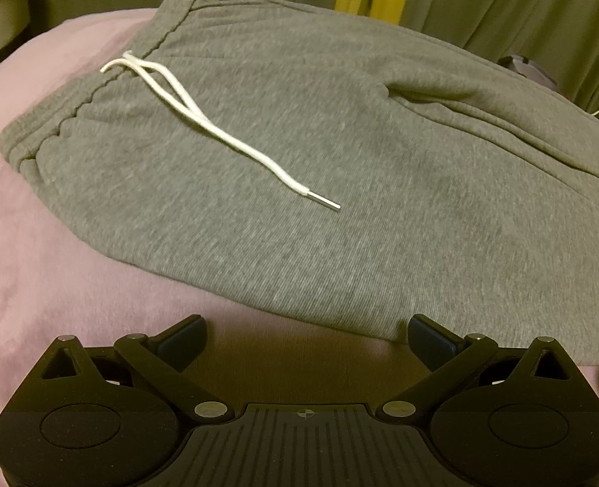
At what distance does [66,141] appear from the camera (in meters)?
0.226

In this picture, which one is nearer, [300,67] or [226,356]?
[226,356]

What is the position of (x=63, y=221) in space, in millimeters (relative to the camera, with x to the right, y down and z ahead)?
(-174, -15, 190)

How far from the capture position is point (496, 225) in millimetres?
211

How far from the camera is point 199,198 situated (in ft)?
0.701

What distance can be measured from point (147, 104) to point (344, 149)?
18.1cm

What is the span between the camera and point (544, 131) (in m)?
0.280

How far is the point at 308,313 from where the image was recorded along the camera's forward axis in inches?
7.00

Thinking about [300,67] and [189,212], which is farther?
[300,67]

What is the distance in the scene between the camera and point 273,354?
0.169m

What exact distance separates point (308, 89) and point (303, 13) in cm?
22.7

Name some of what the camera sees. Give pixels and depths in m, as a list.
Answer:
- white drawstring (201, 124): 0.238 m
- pink bedcover (48, 278): 0.172 m

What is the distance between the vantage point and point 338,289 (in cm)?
18.4

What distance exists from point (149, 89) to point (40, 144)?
0.397 feet

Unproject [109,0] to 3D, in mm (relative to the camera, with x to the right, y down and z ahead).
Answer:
(-779, -970, 842)

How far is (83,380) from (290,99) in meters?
0.260

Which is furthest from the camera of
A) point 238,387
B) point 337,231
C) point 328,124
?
point 328,124

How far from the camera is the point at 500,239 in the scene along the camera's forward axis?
208 mm
